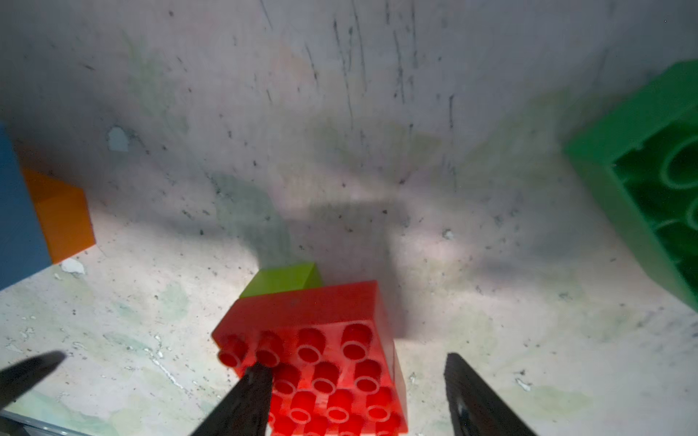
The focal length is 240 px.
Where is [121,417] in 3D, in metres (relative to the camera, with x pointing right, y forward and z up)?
(-0.215, 0.226, -0.166)

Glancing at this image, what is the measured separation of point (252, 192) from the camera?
0.11 metres

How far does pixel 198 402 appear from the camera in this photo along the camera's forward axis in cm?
19.3

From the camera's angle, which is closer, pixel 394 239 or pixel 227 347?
pixel 227 347

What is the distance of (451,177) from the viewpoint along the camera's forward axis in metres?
0.09

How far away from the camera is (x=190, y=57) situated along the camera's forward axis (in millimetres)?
90

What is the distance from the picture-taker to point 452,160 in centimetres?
9.1

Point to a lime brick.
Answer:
[283, 279]

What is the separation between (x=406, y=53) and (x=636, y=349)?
15.9cm

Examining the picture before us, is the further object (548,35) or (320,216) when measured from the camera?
(320,216)

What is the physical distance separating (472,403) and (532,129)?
0.08 metres

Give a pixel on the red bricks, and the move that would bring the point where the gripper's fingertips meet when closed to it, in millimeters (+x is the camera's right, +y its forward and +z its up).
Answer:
(321, 359), offset (-11, -14, 9)

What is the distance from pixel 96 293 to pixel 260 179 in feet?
0.47

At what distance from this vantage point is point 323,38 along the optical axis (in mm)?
81

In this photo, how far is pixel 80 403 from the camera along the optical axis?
226 mm

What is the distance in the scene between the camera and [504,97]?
8.0 centimetres

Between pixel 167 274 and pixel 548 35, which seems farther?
pixel 167 274

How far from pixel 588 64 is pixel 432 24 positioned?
4.8cm

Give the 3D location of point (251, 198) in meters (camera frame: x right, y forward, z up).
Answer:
(-0.046, 0.110, 0.011)
